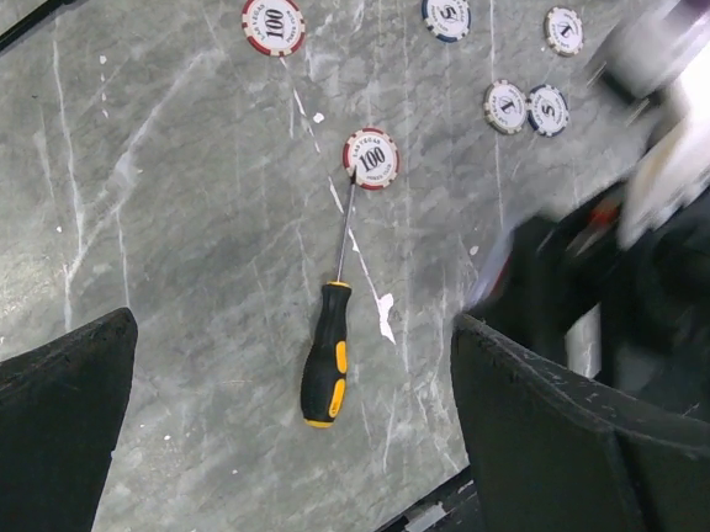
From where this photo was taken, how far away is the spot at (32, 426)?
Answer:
0.09 m
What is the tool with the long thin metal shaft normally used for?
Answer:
It is used for tightening or loosening screws.
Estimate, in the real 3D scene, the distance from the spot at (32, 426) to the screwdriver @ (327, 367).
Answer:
0.22 m
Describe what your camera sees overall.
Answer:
A grey, marble-patterned surface with white scuffs has several round chips and a black and yellow tool lying on it. Dark gripper fingers reach in from the lower left and lower right corners. On the right, a blurry cluster of black and white shapes blocks part of the view.
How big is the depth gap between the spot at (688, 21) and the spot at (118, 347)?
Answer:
0.07 m
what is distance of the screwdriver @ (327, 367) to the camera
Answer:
0.30 m
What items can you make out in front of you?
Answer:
Poker chips, a screwdriver, blurry black and white objects
